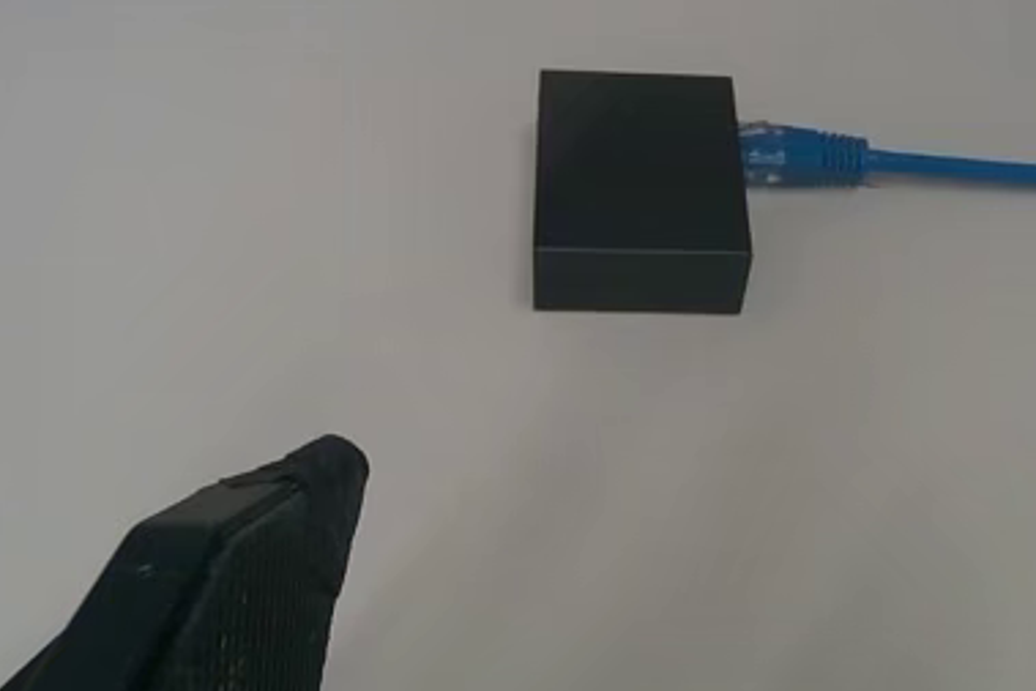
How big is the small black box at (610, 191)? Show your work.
Actual size: about 4.2 cm
Edges: (537, 190), (745, 194)
Apparent size = sqrt((745 - 537)^2 + (194 - 190)^2) = 208 px
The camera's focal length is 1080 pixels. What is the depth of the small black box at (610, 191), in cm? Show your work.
Distance = focal length * actual size / apparent size = 1080 * 4.2 / 208 = 21.8 cm
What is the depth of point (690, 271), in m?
0.21
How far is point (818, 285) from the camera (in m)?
0.23
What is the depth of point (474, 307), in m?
0.22
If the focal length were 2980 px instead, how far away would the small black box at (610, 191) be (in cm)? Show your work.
Distance = focal length * actual size / apparent size = 2980 * 4.2 / 208 = 60.2 cm
